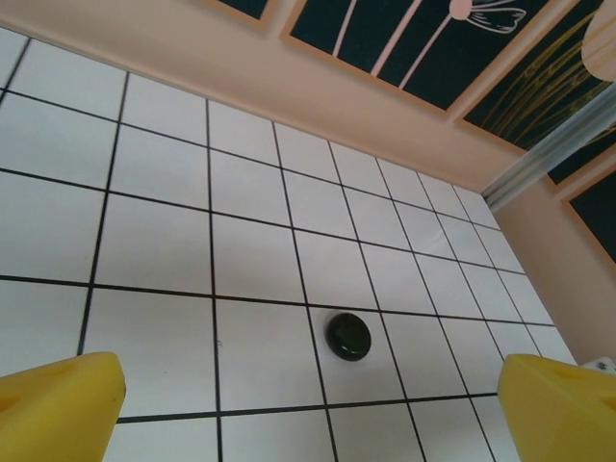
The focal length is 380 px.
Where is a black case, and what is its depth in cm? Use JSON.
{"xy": [346, 335], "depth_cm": 37.4}
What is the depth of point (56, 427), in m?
0.07
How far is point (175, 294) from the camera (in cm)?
32.9
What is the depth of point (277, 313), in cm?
37.2
